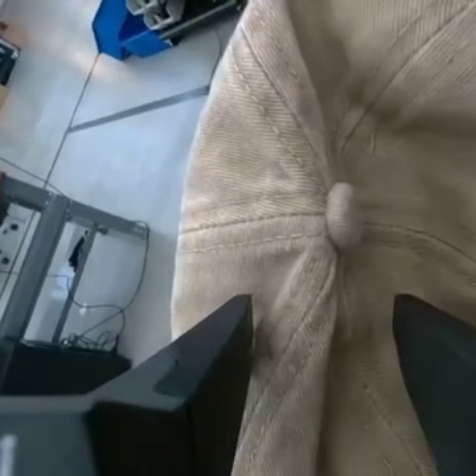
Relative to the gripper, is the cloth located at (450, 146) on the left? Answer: no
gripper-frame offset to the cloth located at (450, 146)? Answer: 0.039 m right, 0.039 m up and 0.035 m forward
